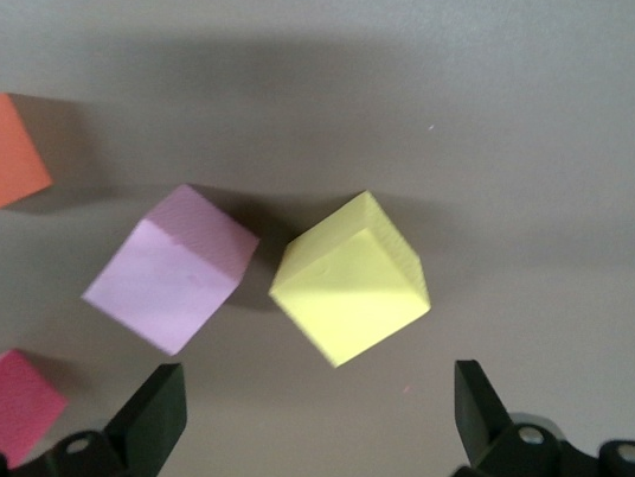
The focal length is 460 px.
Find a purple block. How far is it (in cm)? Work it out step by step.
Location: (186, 254)
Edge pixels: (131, 328), (221, 211)
Size in the image = √((221 - 131)² + (328 - 211)²) = 148 px
Real size ≈ 8.2 cm
Depth = focal length × real size / size in the image = 460 × 8.2 / 148 = 25.5 cm
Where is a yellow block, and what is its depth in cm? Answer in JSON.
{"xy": [350, 280], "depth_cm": 23.6}
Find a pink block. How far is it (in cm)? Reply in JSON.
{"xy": [14, 406], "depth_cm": 31.7}
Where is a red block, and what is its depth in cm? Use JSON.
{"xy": [7, 169], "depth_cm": 25.9}
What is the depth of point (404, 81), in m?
0.258
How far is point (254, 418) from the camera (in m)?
0.346
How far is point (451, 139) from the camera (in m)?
0.268
